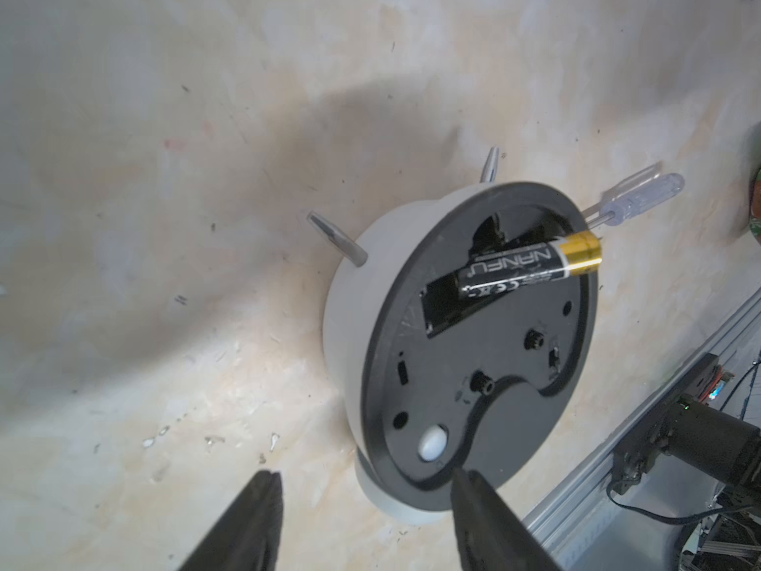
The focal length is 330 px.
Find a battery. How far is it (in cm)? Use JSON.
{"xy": [496, 273], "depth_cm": 10.0}
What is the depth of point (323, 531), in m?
0.17
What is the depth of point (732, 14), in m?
0.23
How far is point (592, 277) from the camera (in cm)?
12.5
